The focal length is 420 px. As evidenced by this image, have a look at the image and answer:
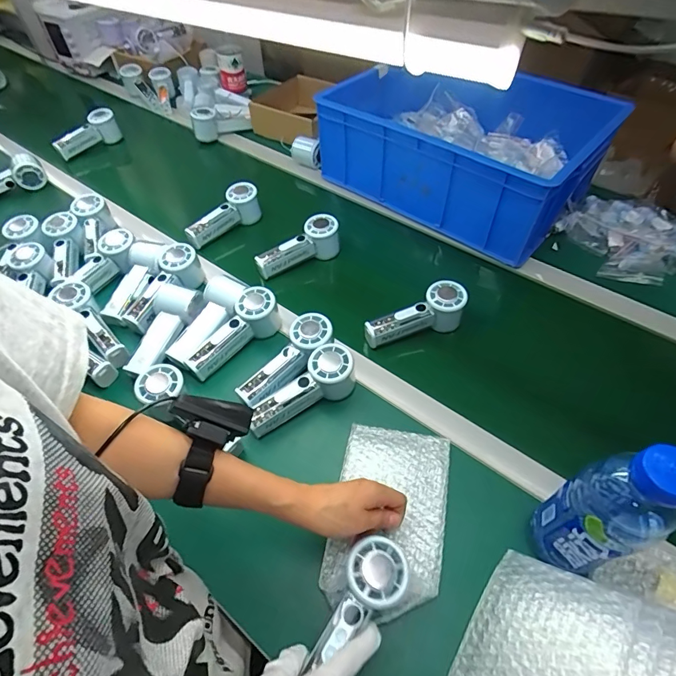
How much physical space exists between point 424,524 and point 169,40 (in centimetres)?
130.9

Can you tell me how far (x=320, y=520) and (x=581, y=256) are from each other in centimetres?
63.8

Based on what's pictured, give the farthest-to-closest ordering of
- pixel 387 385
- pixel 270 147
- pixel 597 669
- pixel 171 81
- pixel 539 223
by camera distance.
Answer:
pixel 171 81 > pixel 270 147 > pixel 539 223 > pixel 387 385 > pixel 597 669

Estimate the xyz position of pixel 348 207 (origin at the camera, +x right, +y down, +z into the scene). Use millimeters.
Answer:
(21, -271, 878)

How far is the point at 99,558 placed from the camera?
0.675 feet

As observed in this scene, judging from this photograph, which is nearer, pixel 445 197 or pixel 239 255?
pixel 445 197

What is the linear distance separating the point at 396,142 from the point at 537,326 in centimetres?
39.7

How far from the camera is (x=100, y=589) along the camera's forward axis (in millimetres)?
199

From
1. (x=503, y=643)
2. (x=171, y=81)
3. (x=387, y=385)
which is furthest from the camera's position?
(x=171, y=81)

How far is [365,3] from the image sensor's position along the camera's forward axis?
0.264m

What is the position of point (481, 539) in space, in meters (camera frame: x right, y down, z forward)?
(0.168, 0.235, 0.493)

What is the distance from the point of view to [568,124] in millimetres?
798

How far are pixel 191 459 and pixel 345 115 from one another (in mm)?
639

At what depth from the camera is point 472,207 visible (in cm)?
74.2

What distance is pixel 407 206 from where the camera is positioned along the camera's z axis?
806mm

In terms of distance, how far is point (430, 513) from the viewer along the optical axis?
0.465 m

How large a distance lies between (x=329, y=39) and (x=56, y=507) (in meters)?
0.334

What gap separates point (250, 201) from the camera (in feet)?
2.528

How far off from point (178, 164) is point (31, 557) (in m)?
1.799

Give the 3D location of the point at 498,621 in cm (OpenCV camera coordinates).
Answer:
(15.0, 26.4, 39.3)

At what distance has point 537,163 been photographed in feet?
2.696

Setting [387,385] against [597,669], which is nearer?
[597,669]

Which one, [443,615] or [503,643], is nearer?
[503,643]
